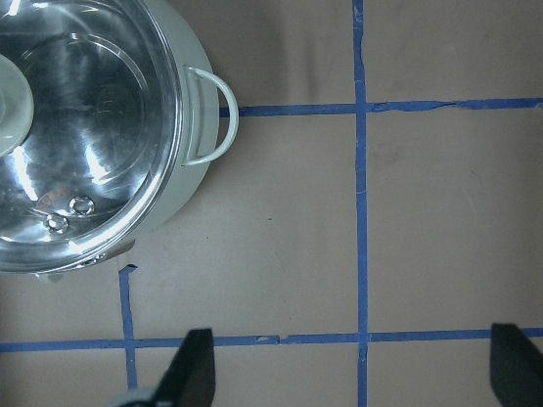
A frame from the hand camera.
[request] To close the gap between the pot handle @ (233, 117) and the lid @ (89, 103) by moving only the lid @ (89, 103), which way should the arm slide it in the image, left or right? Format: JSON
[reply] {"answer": "right"}
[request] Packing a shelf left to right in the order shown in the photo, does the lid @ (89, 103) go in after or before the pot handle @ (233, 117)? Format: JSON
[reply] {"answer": "before"}
